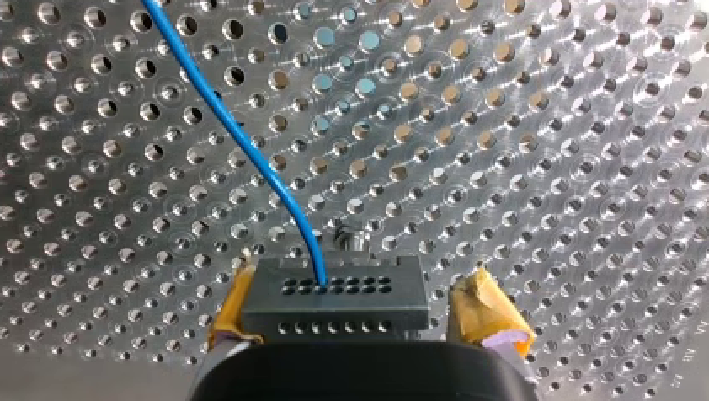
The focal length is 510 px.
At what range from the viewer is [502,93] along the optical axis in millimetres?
237

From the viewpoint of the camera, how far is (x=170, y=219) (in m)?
0.27

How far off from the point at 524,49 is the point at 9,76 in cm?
23.6

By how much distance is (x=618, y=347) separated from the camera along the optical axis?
29.8 cm

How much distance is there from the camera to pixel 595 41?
0.23 meters

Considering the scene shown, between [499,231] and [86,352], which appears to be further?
[86,352]

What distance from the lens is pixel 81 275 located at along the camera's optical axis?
28.3cm

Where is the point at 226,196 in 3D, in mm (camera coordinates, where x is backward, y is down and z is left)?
(-261, -2, 66)

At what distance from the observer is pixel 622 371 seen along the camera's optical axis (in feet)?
1.00

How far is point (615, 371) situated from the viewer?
0.30m

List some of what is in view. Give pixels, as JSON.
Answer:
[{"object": "blue cable", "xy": [251, 154]}, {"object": "dark connector", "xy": [335, 305]}]

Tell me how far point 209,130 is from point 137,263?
90 millimetres

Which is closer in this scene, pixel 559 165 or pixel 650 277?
pixel 559 165

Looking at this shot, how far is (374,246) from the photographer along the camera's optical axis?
0.27m

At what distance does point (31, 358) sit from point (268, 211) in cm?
18.2

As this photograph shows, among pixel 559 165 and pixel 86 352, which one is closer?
pixel 559 165

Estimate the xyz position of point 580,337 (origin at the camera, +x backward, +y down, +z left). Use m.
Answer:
(-0.293, 0.080, -0.131)

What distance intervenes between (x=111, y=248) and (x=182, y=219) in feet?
0.14
